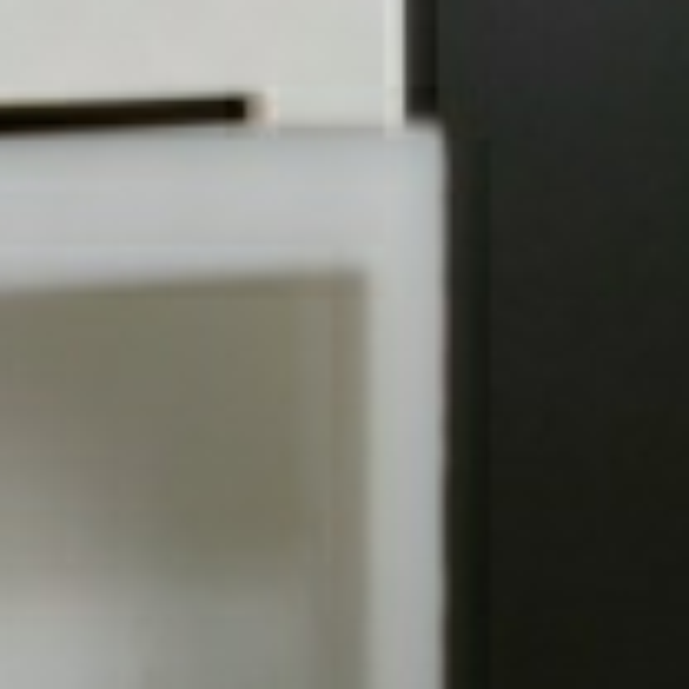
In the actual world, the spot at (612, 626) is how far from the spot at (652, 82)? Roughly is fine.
6 cm
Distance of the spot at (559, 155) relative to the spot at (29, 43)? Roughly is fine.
9 cm
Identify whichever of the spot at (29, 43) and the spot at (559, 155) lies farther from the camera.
the spot at (559, 155)
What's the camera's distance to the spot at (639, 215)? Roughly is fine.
19 cm
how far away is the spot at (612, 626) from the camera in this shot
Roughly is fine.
19 cm
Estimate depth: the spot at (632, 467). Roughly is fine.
19 cm
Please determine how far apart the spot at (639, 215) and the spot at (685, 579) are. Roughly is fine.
4 cm
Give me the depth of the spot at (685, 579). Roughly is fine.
20 cm
